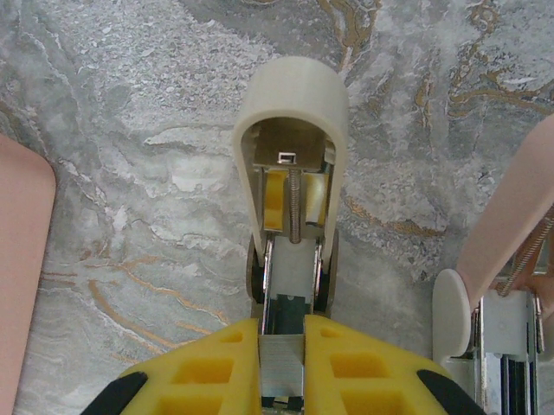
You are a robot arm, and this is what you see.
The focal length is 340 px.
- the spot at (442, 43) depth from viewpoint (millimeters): 129
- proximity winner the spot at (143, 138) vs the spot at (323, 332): spot at (323, 332)
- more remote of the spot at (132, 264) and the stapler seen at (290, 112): spot at (132, 264)
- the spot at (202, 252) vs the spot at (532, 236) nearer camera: spot at (532, 236)
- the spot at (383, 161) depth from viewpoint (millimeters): 126
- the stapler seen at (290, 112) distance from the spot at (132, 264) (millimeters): 103
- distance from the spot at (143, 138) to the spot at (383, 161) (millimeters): 96
